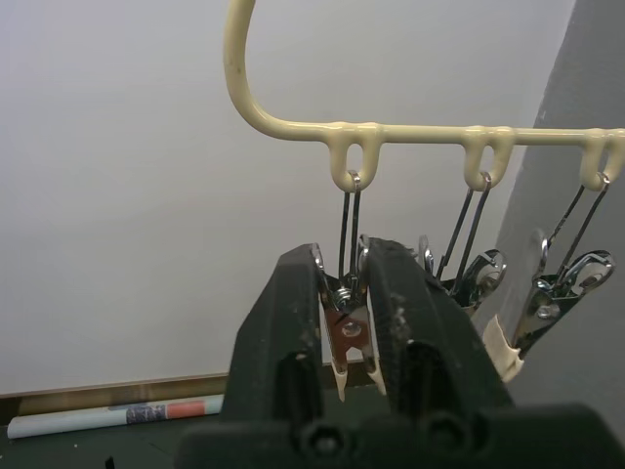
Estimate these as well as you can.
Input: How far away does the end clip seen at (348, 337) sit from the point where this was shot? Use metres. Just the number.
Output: 0.120
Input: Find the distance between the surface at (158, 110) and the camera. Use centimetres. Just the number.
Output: 60.0
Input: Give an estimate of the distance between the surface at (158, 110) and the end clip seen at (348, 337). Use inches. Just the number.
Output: 23.1
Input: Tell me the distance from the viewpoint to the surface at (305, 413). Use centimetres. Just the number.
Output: 6.2
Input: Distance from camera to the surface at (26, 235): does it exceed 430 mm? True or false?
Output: true
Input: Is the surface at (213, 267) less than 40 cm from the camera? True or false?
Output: false
